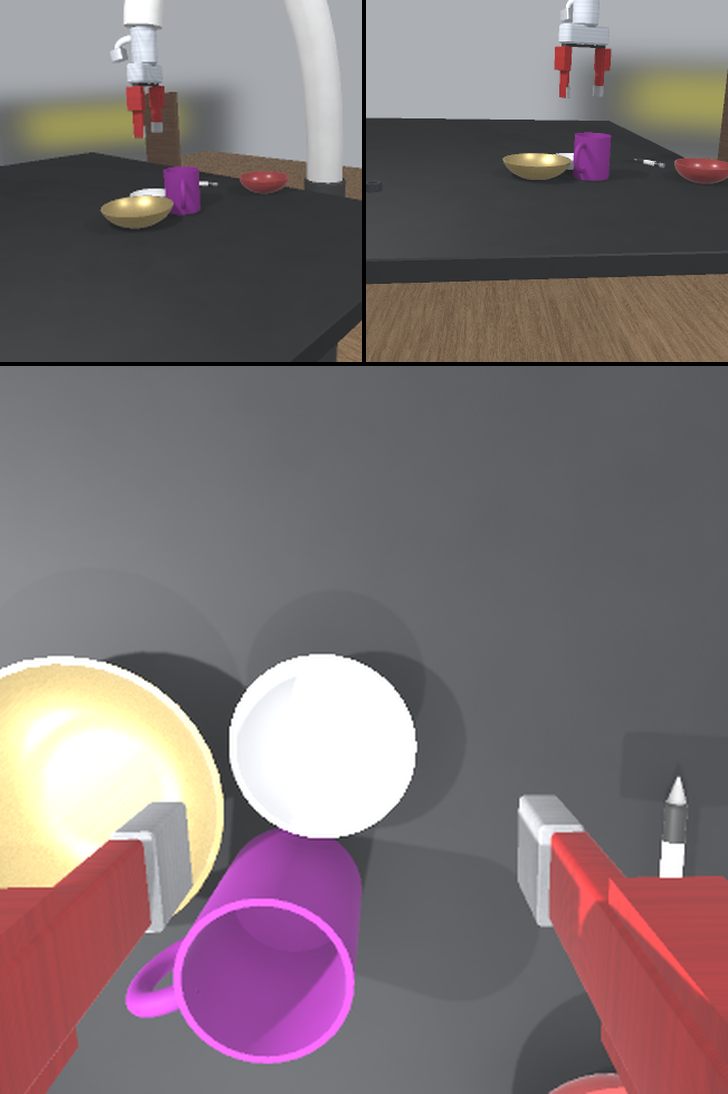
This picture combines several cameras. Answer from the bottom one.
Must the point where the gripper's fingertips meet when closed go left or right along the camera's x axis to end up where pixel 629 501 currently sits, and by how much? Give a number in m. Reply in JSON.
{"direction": "right", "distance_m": 0.124}

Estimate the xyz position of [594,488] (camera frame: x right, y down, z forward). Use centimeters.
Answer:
(10.5, -11.1, 27.9)

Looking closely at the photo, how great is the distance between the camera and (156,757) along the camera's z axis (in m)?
0.304

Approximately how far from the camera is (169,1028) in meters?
0.335

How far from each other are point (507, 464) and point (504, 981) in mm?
257

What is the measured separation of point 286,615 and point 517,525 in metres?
0.114

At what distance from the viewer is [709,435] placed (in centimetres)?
27.3

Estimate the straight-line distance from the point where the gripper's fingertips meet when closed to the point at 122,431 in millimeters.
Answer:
231

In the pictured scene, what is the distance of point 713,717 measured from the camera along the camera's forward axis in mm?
295

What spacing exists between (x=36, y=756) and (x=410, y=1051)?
245 millimetres

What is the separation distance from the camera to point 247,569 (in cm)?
29.1

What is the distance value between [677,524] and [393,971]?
26.1 centimetres

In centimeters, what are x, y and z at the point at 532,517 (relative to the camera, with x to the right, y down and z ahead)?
(7.7, -9.8, 28.2)

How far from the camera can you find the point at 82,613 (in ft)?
0.975

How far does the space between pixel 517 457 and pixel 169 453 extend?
0.157 m

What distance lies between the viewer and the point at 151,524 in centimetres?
28.9

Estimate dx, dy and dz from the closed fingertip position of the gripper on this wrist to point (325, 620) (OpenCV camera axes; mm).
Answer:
(-16, -80, 136)

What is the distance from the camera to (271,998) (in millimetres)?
281

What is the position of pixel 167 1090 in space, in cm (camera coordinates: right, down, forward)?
(-10.7, 19.7, 34.1)

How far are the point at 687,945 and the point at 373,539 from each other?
241 millimetres

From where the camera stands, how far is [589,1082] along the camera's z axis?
0.304 m
